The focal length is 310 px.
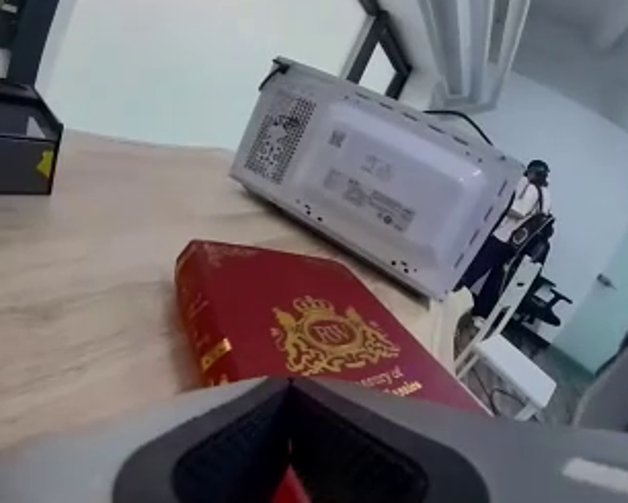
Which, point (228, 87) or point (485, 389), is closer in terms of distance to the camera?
point (228, 87)

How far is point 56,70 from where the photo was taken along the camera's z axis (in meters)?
0.58

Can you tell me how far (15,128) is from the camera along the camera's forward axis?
0.21m

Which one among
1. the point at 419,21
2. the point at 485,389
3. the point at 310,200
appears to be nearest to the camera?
the point at 310,200

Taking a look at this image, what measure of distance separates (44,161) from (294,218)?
1.307 feet

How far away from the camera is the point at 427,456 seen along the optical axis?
0.202 feet

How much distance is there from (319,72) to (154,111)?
749mm

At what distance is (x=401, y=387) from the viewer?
201mm

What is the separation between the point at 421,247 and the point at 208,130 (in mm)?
1074

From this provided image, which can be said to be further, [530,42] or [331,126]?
[530,42]

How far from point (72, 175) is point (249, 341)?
340 mm

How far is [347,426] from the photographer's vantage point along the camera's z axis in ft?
0.27

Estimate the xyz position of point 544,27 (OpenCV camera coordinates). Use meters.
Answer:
(2.763, -2.529, 2.651)

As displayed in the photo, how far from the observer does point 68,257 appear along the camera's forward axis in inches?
8.31

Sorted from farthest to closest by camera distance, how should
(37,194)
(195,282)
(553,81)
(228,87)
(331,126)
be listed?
(553,81) → (228,87) → (331,126) → (37,194) → (195,282)

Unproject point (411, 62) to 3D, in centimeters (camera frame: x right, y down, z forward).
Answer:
(87.6, -162.6, 237.3)

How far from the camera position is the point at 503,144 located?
123.75 inches

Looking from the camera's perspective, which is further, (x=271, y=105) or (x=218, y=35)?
(x=218, y=35)

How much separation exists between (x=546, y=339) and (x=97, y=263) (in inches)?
172.77

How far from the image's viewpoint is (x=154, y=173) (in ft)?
1.50

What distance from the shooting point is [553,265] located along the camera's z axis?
10.101ft

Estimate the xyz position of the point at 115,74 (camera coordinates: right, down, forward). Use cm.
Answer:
(-59.3, -52.9, 73.7)

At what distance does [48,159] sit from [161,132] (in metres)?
0.87
